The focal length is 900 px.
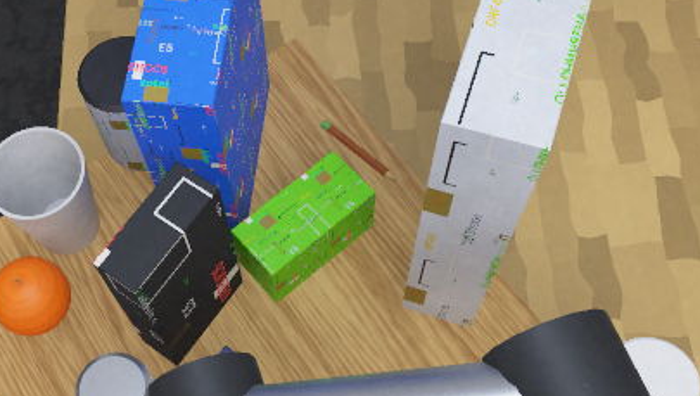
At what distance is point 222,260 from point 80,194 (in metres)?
0.12

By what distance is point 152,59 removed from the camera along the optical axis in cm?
58.8

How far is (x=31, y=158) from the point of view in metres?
0.73

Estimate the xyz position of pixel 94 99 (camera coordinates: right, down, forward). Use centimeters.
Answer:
(-20.5, -8.0, 71.0)

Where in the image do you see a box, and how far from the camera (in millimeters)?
(305,225), 713 millimeters

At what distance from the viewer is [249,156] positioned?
0.76 metres

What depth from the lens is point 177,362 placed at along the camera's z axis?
0.72 meters

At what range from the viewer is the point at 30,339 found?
2.411ft

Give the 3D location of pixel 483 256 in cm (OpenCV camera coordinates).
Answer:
(8.7, 3.9, 61.9)

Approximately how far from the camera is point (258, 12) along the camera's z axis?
28.79 inches

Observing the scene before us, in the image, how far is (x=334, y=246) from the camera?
29.62 inches

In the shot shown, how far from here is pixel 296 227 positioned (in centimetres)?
71.2

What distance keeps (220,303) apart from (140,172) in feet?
0.51
